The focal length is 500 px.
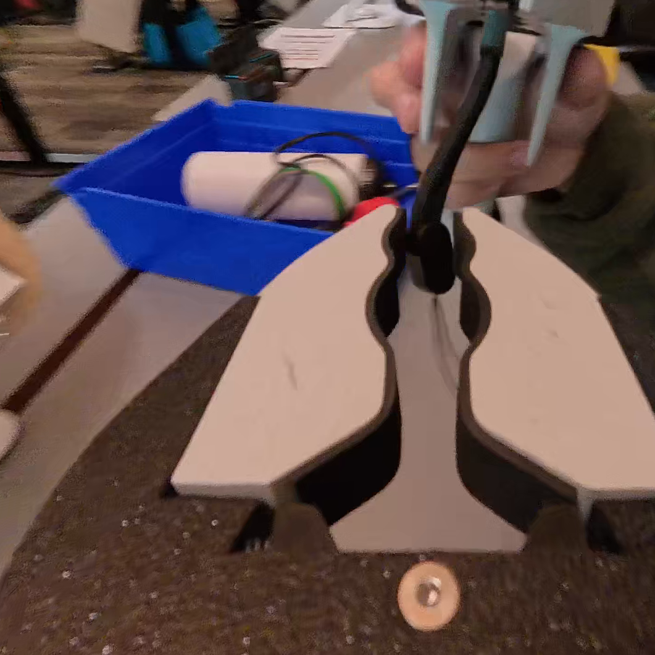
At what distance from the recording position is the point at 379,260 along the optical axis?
0.102 metres

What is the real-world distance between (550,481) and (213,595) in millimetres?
40

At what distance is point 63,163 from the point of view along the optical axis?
7.740 ft

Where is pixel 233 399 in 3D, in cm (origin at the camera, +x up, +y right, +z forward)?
(-0.9, -1.2, 8.1)

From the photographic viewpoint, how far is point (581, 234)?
0.263m

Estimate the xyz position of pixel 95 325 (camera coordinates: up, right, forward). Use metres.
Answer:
(0.012, -0.195, 0.502)

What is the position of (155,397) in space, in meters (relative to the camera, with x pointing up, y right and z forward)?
(-0.009, -0.024, 0.084)

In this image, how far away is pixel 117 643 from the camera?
0.056 meters

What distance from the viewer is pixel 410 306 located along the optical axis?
447 mm

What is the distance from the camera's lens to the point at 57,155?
95.24 inches

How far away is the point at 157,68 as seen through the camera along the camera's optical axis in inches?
129.07

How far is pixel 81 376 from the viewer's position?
0.460 m

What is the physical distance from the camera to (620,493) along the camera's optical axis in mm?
59
